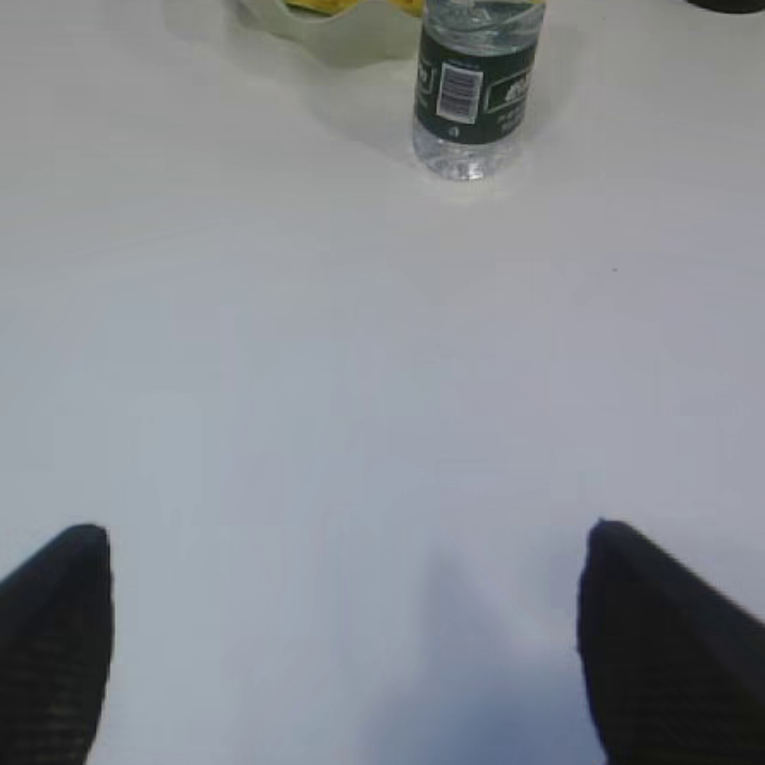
Q1. If we only count the gripper's forward direction, how far is the bottle at column 477, row 90 from the fingertips? Use a full sentence.
A1. The approach-axis offset between the TCP and the bottle at column 477, row 90 is 0.348m.

Q2. Left or right: which way must the jaws travel to line up with the bottle at column 477, row 90? Use a full sentence.
A2. Relative to the gripper, the bottle at column 477, row 90 is on the right.

Q3. In the picture from the camera on the wrist, what's the up/down difference between the bottle at column 477, row 90 and the gripper's direction line? Use a full sentence.
A3. To bring the jaws onto the bottle at column 477, row 90 vertically in the wrist view, the gripper should travel 0.047m up.

